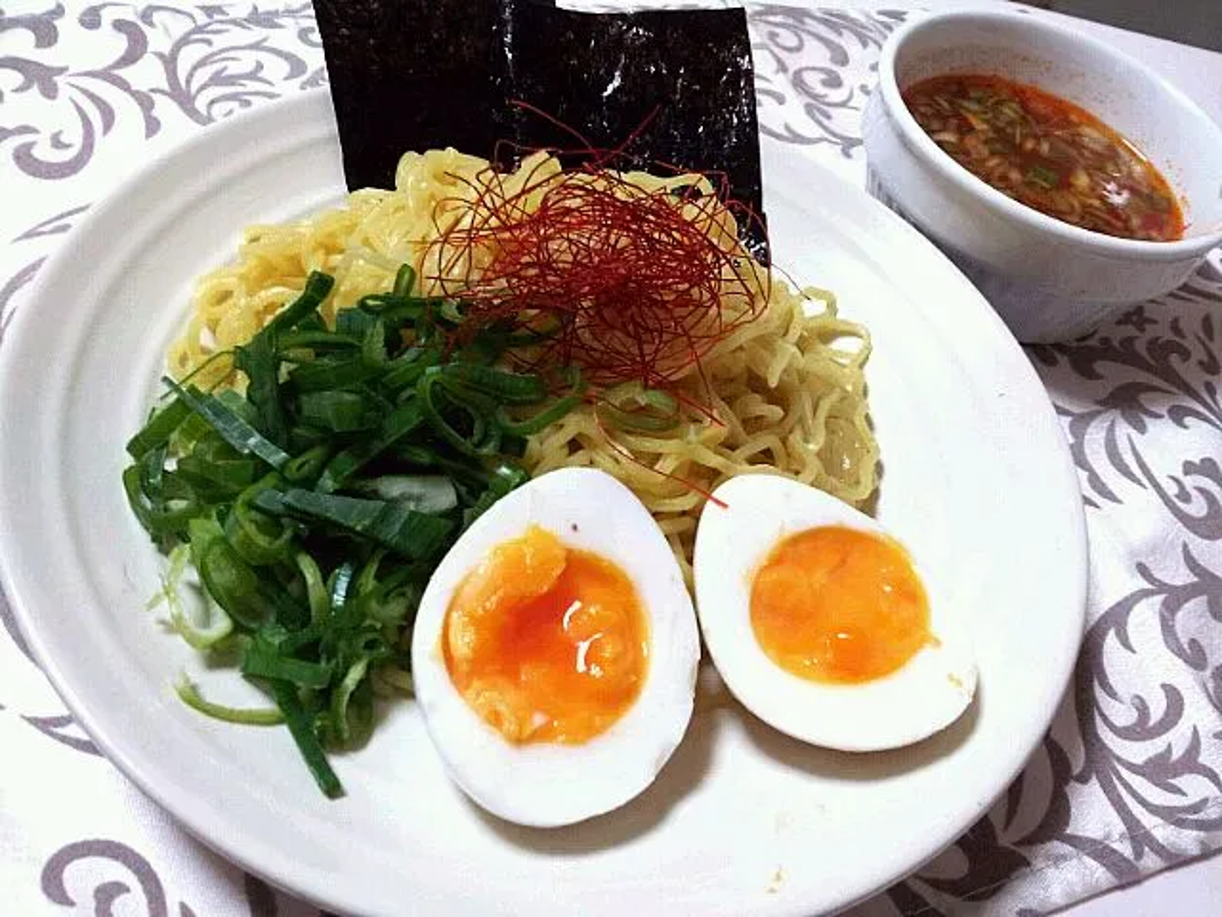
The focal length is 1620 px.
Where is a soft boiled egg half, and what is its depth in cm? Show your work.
Location: (558, 652)
Opposite edges: (535, 824), (577, 469)
Apparent span = √((577 - 535)² + (824 - 469)²) = 357 px
Physical span ≈ 5.6 cm
Distance = focal length · physical span / apparent span = 1620 · 5.6 / 357 = 25.4 cm
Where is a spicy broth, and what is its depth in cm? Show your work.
Location: (1047, 155)
Opposite edges: (909, 86), (1182, 224)
Apparent span = √((1182 - 909)² + (224 - 86)²) = 306 px
Physical span ≈ 6.6 cm
Distance = focal length · physical span / apparent span = 1620 · 6.6 / 306 = 34.9 cm
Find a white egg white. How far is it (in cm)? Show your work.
Location: (634, 732)
Opposite edges: (535, 824), (596, 472)
Apparent span = √((596 - 535)² + (824 - 472)²) = 357 px
Physical span ≈ 5.5 cm
Distance = focal length · physical span / apparent span = 1620 · 5.5 / 357 = 25.0 cm
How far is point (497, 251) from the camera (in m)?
0.305
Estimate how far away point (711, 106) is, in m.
0.351
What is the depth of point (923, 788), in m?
0.253
